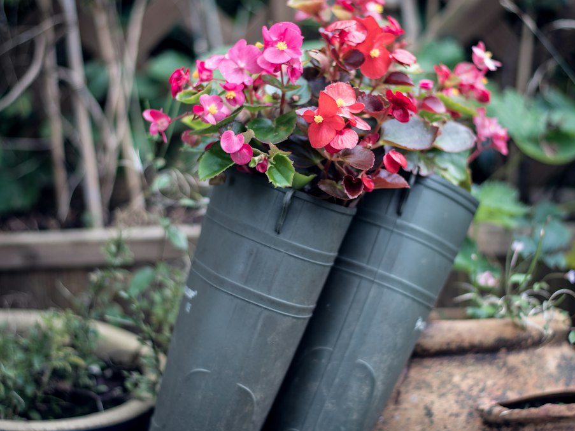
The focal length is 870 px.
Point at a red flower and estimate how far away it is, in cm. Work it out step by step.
Location: (374, 49)
Edge pixels: (372, 17), (376, 79)
Size in the image = sqrt((376 - 372)^2 + (79 - 17)^2) = 62 px
Real size ≈ 5.2 cm
Depth = focal length * real size / size in the image = 870 * 5.2 / 62 = 73.0 cm
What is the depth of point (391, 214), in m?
0.77
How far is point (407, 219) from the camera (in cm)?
76.5
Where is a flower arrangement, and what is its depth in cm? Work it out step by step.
Location: (335, 97)
Edge pixels: (146, 111), (487, 103)
Size in the image = sqrt((487 - 146)^2 + (111 - 103)^2) = 341 px
Real size ≈ 28.7 cm
Depth = focal length * real size / size in the image = 870 * 28.7 / 341 = 73.2 cm
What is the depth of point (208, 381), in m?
0.74
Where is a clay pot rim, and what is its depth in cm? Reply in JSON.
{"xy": [552, 409], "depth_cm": 76.6}
